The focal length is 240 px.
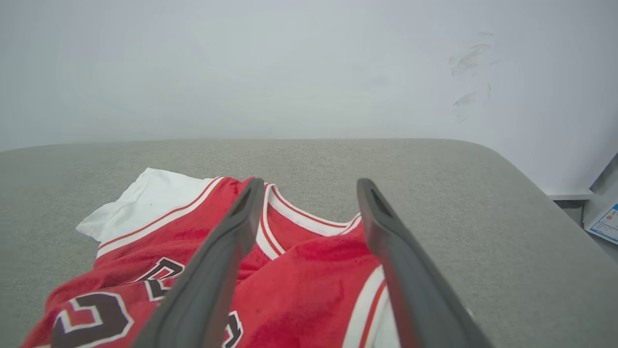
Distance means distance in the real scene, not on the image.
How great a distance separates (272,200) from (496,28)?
585mm

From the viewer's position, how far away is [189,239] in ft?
0.813

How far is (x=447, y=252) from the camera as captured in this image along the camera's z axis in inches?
9.62

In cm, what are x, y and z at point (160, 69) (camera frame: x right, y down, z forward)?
(-34.8, -24.1, 54.8)

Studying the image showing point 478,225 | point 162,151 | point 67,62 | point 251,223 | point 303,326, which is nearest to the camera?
point 251,223

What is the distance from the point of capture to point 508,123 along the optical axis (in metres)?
0.594

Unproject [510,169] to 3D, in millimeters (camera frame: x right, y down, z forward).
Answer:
(326, -3, 369)

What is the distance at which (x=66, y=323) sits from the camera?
4.78 inches

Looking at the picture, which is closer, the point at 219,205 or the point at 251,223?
the point at 251,223

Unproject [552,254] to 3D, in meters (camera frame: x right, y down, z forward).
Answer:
(0.266, 0.091, 0.241)

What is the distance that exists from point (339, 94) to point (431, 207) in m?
0.365

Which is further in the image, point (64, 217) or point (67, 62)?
point (67, 62)

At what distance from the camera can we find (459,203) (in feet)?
0.993

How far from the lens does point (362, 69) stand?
0.536 m

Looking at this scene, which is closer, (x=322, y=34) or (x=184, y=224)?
(x=184, y=224)

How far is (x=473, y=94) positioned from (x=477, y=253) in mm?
469

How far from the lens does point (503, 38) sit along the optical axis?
1.594 ft

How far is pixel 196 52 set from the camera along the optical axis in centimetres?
52.5

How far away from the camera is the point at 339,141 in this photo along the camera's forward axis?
1.470 feet

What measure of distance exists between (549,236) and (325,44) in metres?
0.494

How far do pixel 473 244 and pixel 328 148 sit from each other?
0.257 meters

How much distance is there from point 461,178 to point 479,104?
344 mm

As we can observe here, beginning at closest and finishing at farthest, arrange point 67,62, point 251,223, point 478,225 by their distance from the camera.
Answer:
1. point 251,223
2. point 478,225
3. point 67,62
